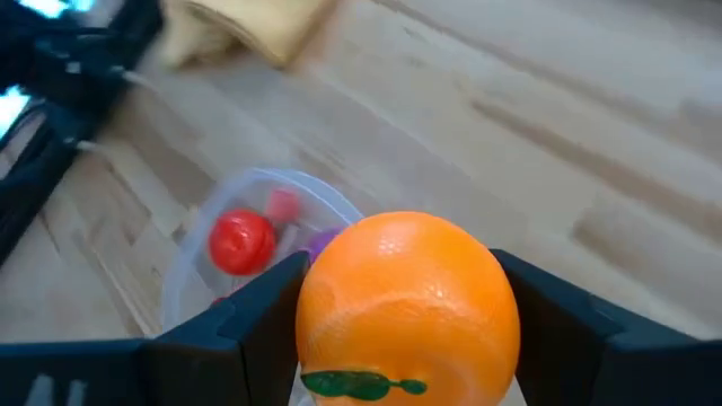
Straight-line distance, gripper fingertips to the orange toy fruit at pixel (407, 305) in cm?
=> 3.9 centimeters
